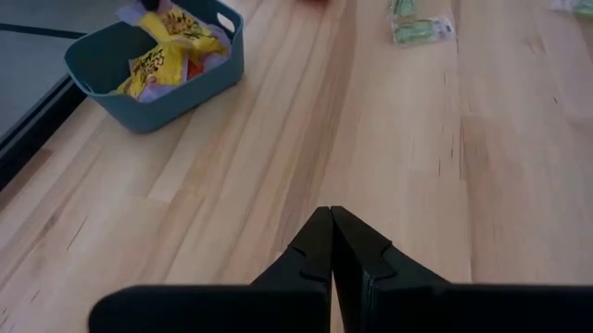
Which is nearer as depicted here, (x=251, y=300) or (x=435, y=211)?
(x=251, y=300)

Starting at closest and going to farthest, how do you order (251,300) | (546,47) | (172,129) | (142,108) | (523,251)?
(251,300)
(523,251)
(142,108)
(172,129)
(546,47)

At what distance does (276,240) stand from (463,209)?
145 millimetres

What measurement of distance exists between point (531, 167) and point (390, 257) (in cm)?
24.9

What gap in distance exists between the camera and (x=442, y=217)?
0.741 feet

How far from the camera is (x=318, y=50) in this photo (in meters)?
0.347

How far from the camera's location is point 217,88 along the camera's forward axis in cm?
30.3

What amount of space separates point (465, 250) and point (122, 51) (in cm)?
36.5

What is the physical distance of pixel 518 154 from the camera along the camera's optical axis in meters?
0.254

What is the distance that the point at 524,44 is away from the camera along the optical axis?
1.100 ft

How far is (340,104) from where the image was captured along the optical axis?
0.297 m

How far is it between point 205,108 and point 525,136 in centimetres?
30.1

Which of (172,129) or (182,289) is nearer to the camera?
(182,289)

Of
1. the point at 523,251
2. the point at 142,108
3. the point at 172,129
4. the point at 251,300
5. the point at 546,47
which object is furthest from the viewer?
the point at 546,47

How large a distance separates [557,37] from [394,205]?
30.3 centimetres

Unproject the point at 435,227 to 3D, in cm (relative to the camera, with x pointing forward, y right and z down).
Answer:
(22.2, 10.2, 4.3)

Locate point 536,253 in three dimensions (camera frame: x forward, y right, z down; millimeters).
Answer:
(208, 166, 59)

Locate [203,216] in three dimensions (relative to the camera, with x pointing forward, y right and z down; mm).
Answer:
(236, -75, 38)

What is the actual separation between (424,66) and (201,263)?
0.965ft

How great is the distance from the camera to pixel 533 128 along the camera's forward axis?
26.9cm

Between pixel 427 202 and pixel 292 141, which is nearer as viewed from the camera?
pixel 427 202

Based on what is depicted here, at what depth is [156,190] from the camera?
252mm

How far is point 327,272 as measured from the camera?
0.206 feet
